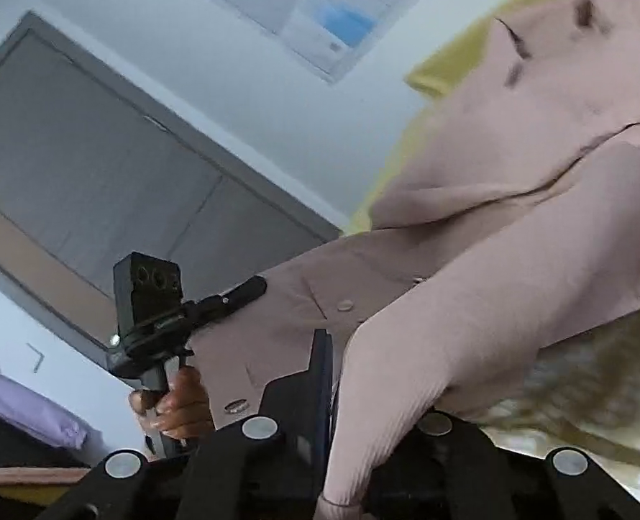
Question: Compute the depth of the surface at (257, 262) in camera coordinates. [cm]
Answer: About 164 centimeters

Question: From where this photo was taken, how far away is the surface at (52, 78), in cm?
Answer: About 141 centimeters

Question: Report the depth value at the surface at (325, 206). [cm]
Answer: About 166 centimeters

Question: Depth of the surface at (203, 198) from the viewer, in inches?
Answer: About 63 inches

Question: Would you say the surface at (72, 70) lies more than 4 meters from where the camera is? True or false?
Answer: False

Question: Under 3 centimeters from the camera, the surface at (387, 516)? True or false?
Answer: False

